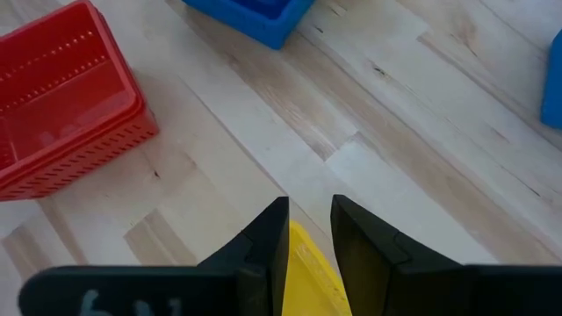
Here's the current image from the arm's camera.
I can touch the yellow basket at pixel (314, 292) with my fingertips by moving 1.5 centimeters to the right, 12.4 centimeters down and 8.1 centimeters forward.
The blue basket at pixel (266, 18) sits 20.9 centimeters from the gripper's fingertips.
The arm's lateral step to align the jaws with the red basket at pixel (76, 118) is 21.4 centimeters to the left.
Depth-wise, along the approach, the red basket at pixel (76, 118) lies in front of the fingers by 18.1 centimeters.
